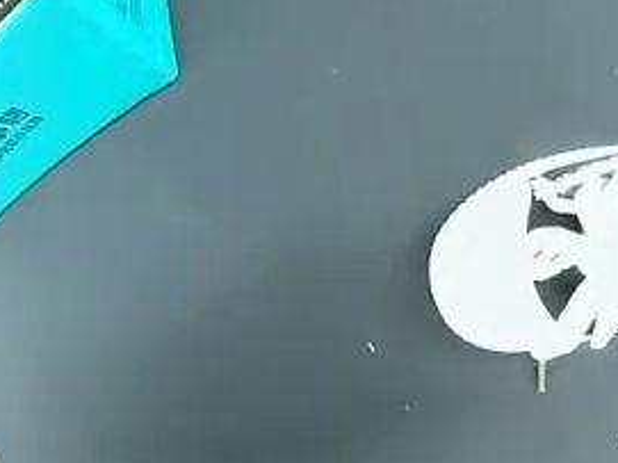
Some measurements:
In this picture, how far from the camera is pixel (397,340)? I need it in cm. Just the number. 26.6
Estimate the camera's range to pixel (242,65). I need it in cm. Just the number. 31.7
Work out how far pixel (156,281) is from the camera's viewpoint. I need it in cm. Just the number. 32.1
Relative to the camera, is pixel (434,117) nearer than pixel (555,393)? No.
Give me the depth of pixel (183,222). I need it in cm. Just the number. 31.8
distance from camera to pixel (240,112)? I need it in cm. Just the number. 31.3
